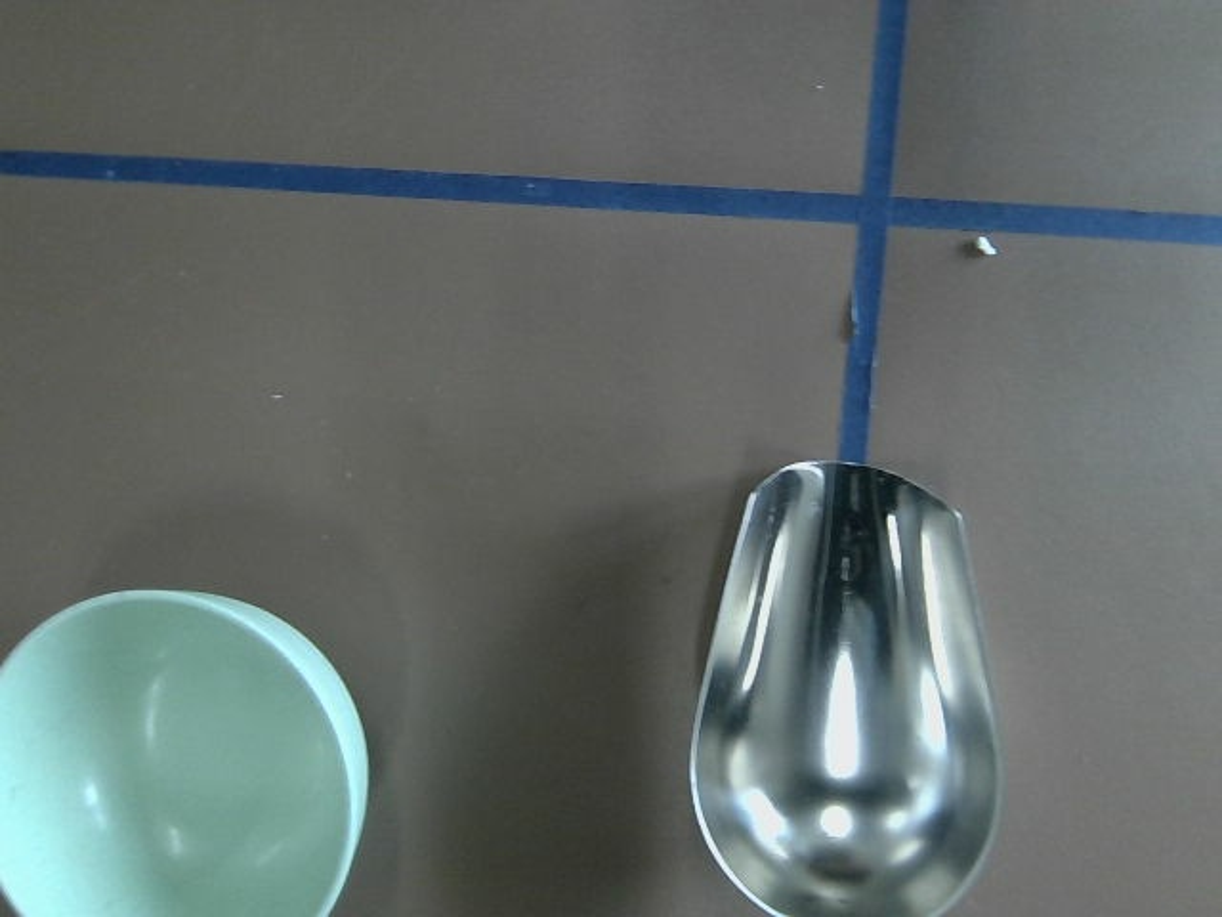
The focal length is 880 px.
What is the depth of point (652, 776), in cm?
32.6
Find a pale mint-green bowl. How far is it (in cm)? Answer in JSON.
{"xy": [184, 765], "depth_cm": 34.1}
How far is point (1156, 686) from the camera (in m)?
0.306
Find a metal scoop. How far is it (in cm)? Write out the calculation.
Location: (846, 765)
Opposite edges: (703, 689), (988, 689)
Size in the image = 988 - 703 = 285 px
Physical size ≈ 9.4 cm
Depth = focal length · physical size / size in the image = 880 · 9.4 / 285 = 29.0 cm
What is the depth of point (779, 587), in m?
0.301
